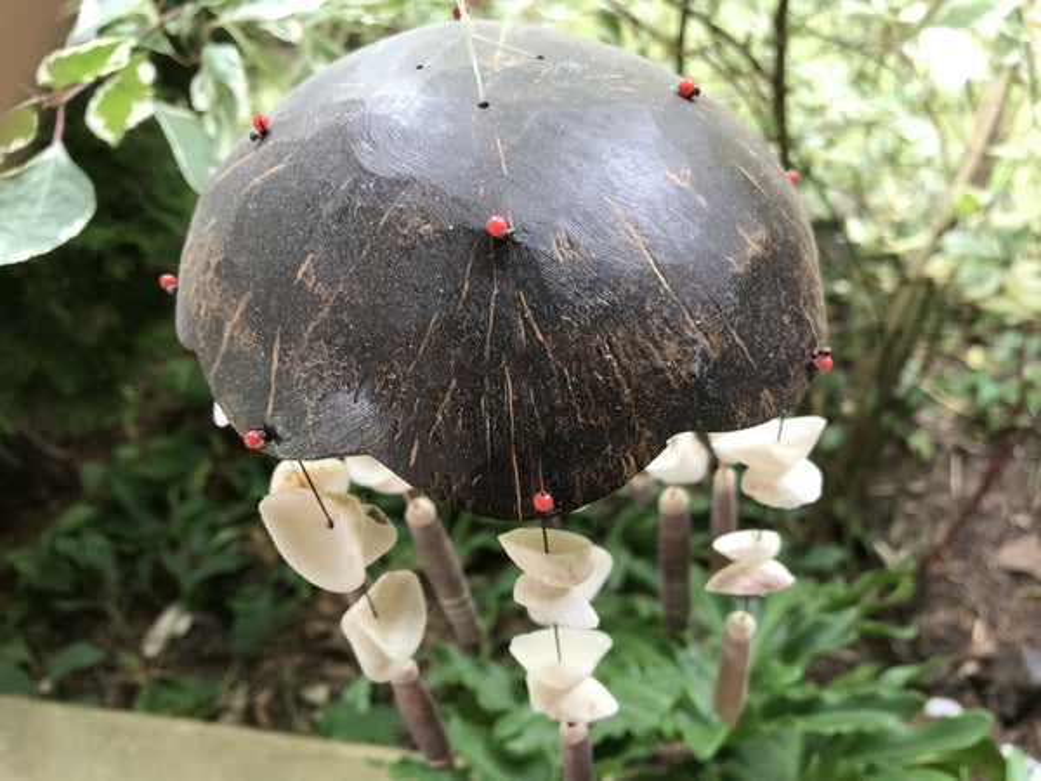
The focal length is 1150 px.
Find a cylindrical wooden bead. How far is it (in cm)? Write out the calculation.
Location: (443, 570)
Edge pixels: (413, 497), (474, 646)
Apparent size = sqrt((474 - 413)**2 + (646 - 497)**2) = 161 px
True size ~ 4.2 cm
Distance = focal length * true size / apparent size = 1150 * 4.2 / 161 = 30.0 cm
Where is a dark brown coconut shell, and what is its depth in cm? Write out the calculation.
Location: (490, 320)
Edge pixels: (183, 262), (818, 278)
Apparent size = sqrt((818 - 183)**2 + (278 - 262)**2) = 635 px
True size ~ 11.3 cm
Distance = focal length * true size / apparent size = 1150 * 11.3 / 635 = 20.5 cm
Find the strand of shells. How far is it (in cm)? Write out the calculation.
Location: (340, 566)
Edge pixels: (292, 462), (451, 764)
Apparent size = sqrt((451 - 292)**2 + (764 - 462)**2) = 341 px
True size ~ 7.4 cm
Distance = focal length * true size / apparent size = 1150 * 7.4 / 341 = 25.0 cm
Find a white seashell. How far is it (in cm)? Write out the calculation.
Location: (323, 540)
Edge pixels: (261, 507), (377, 557)
Apparent size = sqrt((377 - 261)**2 + (557 - 507)**2) = 126 px
True size ~ 2.6 cm
Distance = focal length * true size / apparent size = 1150 * 2.6 / 126 = 23.7 cm
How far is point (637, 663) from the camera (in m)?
0.37
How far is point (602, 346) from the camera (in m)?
0.20
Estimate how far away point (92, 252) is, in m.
0.43
